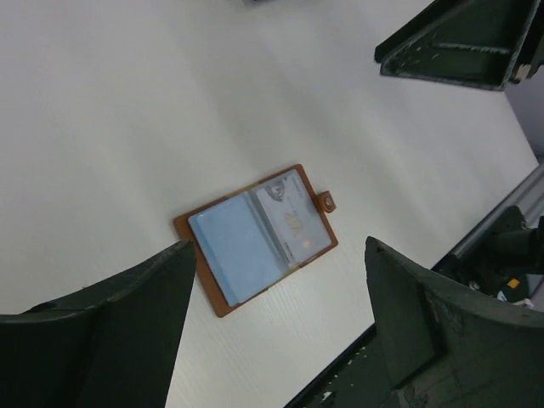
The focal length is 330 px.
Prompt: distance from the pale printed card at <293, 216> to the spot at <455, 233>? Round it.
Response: It comes to 0.27 m.

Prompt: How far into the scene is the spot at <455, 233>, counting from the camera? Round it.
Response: About 0.48 m from the camera.

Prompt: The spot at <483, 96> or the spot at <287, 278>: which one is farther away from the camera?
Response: The spot at <483, 96> is deeper.

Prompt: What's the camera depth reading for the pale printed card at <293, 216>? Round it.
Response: It's 0.36 m away.

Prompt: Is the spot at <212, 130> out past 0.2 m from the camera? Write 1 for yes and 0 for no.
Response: 1

